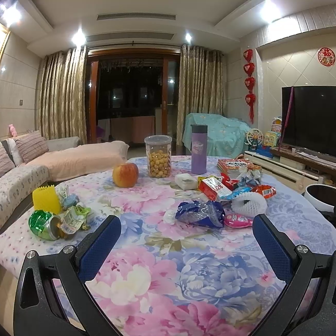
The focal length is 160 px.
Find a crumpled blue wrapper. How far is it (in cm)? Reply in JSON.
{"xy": [201, 213], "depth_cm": 31.1}
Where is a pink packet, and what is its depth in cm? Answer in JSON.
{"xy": [237, 221], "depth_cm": 31.6}
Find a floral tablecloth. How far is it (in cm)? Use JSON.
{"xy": [183, 271], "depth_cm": 21.1}
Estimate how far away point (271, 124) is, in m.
1.998
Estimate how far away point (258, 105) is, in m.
2.053
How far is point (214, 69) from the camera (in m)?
2.664
